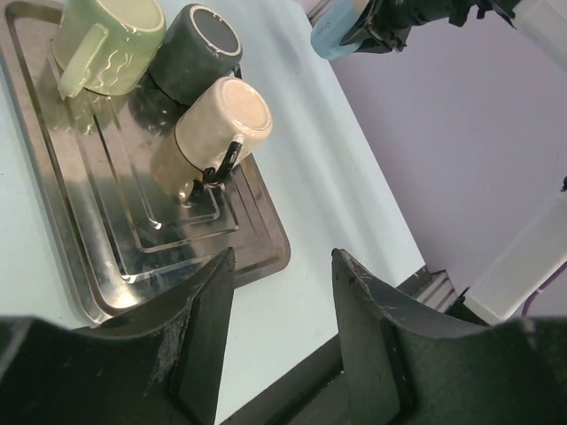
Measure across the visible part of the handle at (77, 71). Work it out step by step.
Actual size ≈ 7.6 cm
Endpoints: (63, 97), (102, 27)
Size in the image = sqrt((102 - 63)^2 + (97 - 27)^2) = 80 px
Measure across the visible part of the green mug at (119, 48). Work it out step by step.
Actual size ≈ 10.2 cm
Endpoints: (52, 48), (158, 48)
Size in the image = 158 - 52 = 106 px
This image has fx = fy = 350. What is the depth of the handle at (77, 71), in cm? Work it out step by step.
Distance = focal length * actual size / size in the image = 350 * 7.6 / 80 = 33.2 cm
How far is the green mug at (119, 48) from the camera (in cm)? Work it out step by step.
Distance = focal length * actual size / size in the image = 350 * 10.2 / 106 = 33.7 cm
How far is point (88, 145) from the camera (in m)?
0.334
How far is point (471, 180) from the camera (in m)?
0.745
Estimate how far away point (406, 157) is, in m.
0.824
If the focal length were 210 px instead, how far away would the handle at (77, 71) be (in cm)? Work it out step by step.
Distance = focal length * actual size / size in the image = 210 * 7.6 / 80 = 19.9 cm
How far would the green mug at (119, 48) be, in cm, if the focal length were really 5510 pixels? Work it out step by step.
Distance = focal length * actual size / size in the image = 5510 * 10.2 / 106 = 530.2 cm
